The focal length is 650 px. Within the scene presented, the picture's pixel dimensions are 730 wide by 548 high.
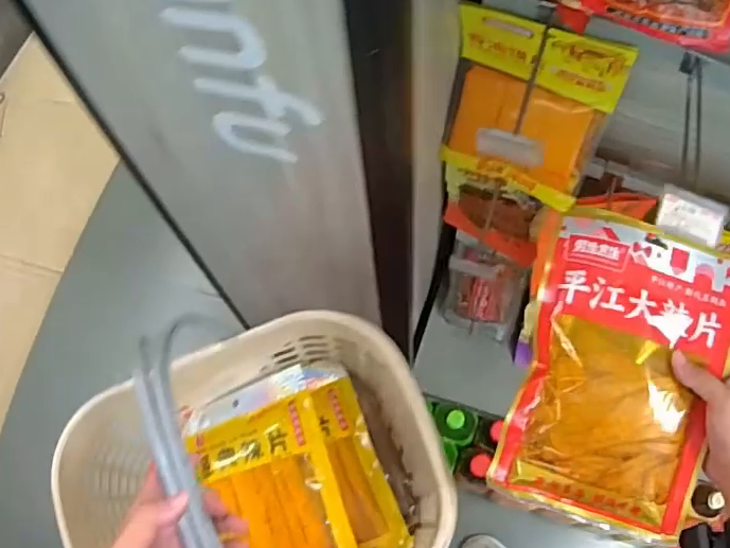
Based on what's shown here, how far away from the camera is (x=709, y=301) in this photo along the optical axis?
502 mm

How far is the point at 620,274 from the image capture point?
1.686 feet

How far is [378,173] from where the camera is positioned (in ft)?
1.85

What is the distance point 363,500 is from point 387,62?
0.49 metres

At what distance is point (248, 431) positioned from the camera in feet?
2.39

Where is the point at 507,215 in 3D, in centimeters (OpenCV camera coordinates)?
(23.4, -10.0, 106.3)

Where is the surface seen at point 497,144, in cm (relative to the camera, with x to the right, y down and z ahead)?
(11.4, -11.6, 55.7)

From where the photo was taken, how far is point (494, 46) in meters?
0.77

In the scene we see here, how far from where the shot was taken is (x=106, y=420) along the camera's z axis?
70.7cm

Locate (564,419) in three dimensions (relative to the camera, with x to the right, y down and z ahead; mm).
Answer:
(158, 113, 490)

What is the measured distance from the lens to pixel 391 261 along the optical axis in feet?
2.44

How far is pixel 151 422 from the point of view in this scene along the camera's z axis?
465 mm

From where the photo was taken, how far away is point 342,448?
2.373 ft
